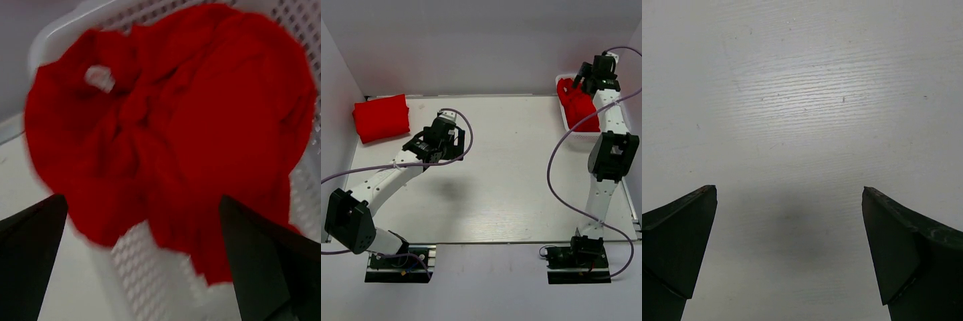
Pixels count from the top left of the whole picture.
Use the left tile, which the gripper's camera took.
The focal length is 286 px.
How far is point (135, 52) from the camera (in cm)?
27.6
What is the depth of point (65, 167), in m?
0.232
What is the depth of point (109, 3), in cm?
24.8
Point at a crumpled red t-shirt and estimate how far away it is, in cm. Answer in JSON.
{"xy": [170, 128], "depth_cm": 28.2}
